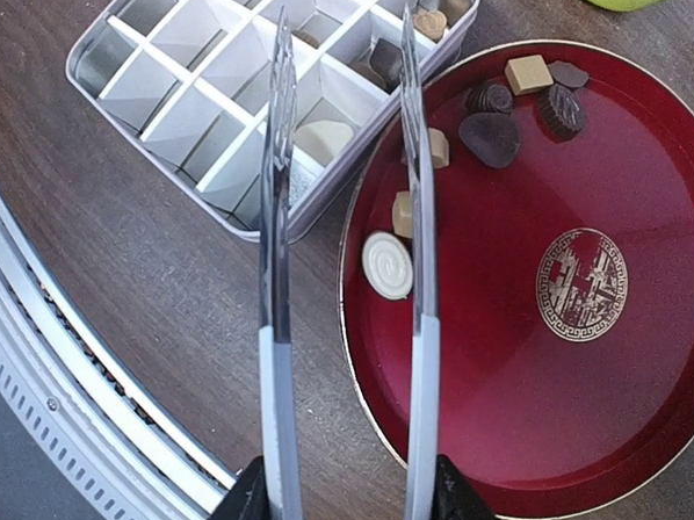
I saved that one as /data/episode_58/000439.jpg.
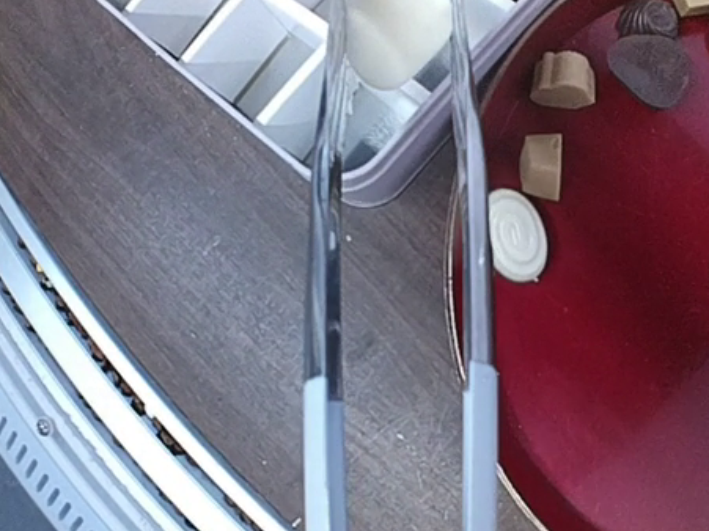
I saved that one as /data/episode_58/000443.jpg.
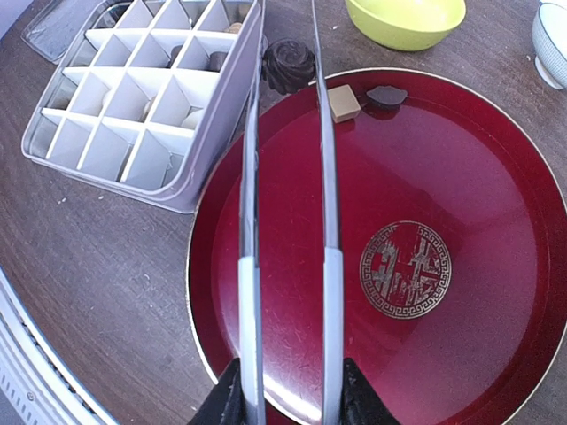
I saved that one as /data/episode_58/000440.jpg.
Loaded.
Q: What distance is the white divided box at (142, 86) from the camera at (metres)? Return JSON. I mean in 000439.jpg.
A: {"estimate_m": 0.201}
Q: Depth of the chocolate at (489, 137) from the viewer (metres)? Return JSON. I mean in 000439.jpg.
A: {"estimate_m": 0.200}
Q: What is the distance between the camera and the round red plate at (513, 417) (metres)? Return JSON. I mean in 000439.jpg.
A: {"estimate_m": 0.218}
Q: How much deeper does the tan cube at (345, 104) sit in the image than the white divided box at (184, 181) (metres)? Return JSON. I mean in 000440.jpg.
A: {"estimate_m": 0.032}
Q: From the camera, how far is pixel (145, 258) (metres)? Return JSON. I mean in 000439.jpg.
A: {"estimate_m": 0.231}
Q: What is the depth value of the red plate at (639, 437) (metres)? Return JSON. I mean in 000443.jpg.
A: {"estimate_m": 0.197}
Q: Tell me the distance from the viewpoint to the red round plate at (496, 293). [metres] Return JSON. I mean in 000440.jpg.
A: {"estimate_m": 0.188}
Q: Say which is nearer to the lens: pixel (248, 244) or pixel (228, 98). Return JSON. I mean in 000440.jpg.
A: {"estimate": "pixel (248, 244)"}
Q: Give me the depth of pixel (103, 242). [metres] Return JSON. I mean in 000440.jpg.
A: {"estimate_m": 0.224}
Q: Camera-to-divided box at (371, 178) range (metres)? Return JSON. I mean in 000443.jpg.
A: {"estimate_m": 0.179}
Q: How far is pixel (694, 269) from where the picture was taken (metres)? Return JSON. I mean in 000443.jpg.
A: {"estimate_m": 0.193}
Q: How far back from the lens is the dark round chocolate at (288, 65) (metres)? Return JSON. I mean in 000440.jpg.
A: {"estimate_m": 0.110}
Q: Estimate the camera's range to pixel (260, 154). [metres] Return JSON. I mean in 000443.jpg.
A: {"estimate_m": 0.239}
